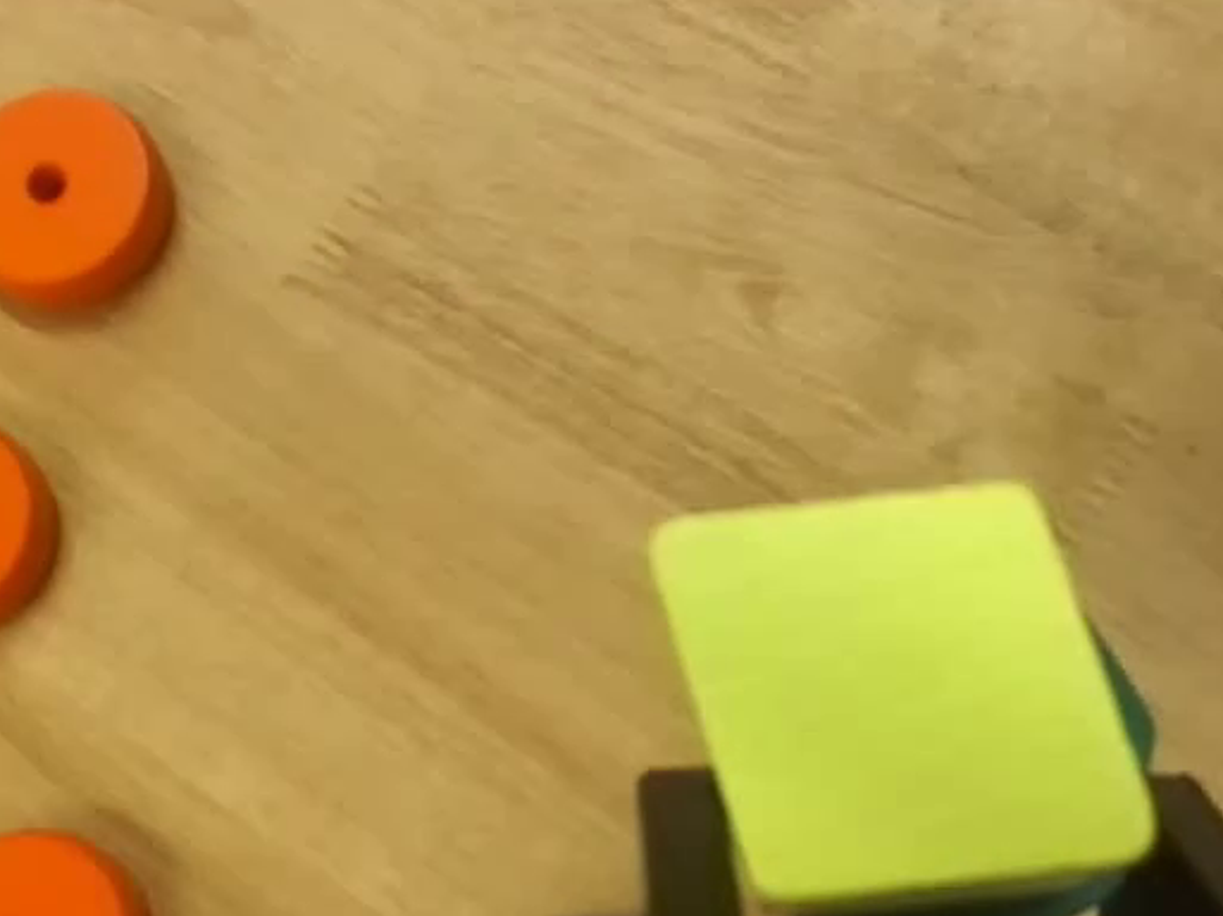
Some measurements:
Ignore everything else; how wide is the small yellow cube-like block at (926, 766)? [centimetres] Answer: 3.5 centimetres
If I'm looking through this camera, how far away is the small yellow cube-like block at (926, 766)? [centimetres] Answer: 14.8 centimetres
